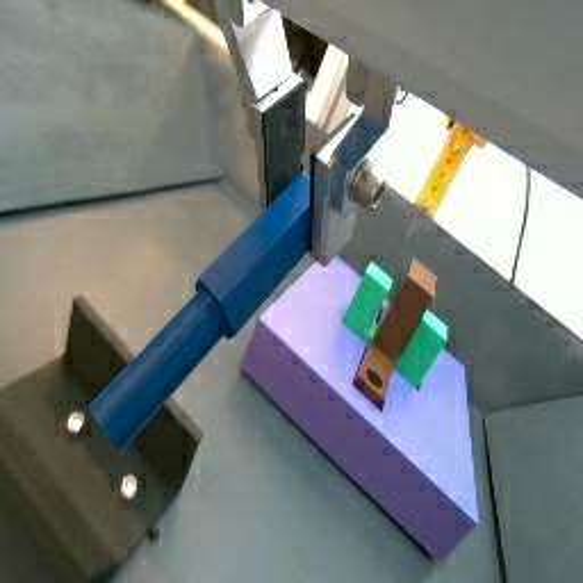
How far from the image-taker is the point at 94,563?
0.177m

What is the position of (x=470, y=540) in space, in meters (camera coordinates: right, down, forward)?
(0.192, 0.195, 0.365)

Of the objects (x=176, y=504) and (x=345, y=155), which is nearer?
(x=345, y=155)

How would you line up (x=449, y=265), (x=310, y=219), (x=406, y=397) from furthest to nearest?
(x=449, y=265)
(x=406, y=397)
(x=310, y=219)

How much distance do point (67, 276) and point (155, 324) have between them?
8.7 centimetres

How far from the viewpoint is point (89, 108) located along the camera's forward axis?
1.414 ft

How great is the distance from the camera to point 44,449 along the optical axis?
8.73 inches

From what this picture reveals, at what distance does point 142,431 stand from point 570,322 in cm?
72.1

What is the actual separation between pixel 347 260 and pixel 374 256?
0.046m

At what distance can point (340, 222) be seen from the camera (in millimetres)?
125

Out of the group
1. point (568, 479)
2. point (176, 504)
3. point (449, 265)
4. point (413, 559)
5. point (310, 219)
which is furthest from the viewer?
point (449, 265)

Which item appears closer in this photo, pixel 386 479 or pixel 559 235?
pixel 386 479

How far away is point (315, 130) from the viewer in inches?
23.95

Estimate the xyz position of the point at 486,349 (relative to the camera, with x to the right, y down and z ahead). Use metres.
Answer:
(0.315, 0.069, 0.552)

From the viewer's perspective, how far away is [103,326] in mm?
249

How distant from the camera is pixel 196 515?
0.249m

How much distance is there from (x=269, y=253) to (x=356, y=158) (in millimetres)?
37

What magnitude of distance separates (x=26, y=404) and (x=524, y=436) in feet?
1.855

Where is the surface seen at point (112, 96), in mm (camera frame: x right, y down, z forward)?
(-226, -191, 462)

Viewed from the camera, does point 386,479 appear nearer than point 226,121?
Yes

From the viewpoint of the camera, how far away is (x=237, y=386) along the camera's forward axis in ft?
1.144

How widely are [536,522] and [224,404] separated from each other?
34.6 centimetres

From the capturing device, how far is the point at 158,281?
39.0 cm
